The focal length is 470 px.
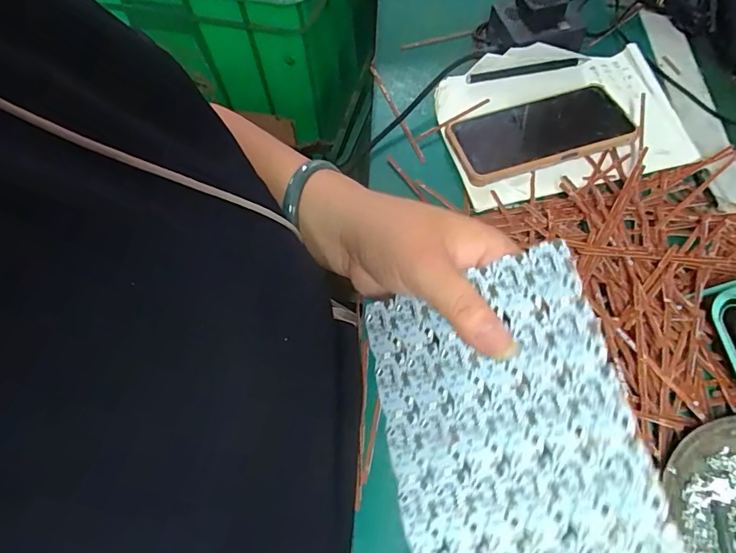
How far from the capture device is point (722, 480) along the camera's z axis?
0.302 metres

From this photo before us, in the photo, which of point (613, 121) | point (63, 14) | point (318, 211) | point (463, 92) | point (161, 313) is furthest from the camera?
point (463, 92)

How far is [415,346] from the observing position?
23.9 cm

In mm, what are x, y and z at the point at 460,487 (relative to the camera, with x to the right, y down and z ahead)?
(41, 94, 210)

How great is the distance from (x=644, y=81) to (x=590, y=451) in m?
0.428

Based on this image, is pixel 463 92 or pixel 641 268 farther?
pixel 463 92

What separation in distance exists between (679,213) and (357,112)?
76.7cm

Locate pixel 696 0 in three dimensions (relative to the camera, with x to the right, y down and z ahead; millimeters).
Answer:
(370, -311, 527)

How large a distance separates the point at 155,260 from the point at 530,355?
0.242 metres

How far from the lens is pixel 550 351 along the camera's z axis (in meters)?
0.207

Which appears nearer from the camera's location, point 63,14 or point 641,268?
point 63,14

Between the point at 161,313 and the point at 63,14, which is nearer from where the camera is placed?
the point at 63,14

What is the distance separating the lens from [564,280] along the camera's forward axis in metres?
0.212

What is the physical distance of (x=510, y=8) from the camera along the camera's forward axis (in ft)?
1.588

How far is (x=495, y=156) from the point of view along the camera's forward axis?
1.424ft

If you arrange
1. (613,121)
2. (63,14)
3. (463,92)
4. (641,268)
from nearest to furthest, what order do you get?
1. (63,14)
2. (641,268)
3. (613,121)
4. (463,92)

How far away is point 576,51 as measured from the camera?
0.482 meters

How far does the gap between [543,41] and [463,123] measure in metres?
0.126

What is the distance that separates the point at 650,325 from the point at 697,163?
0.185 metres

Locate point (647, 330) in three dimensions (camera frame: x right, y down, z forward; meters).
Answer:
(0.206, 0.039, 0.345)

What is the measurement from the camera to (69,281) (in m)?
0.302

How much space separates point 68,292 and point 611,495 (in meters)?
0.322

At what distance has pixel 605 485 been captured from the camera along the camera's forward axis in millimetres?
185
